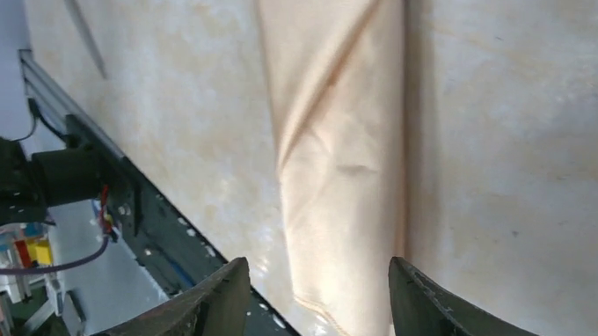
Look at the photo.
For alignment with the napkin seen at (342, 155), what lateral step should the arm take?
Probably 1.1 cm right.

Does the utensil seen at (83, 24) lie left or right of the jaws?
Left!

What advance is still needed to bring the fingertips level with the napkin seen at (342, 155)?
6.2 cm or so.

Would a 26 cm advance of the TCP along its approach vector fall short of the utensil seen at (83, 24)? Answer yes or no.
yes

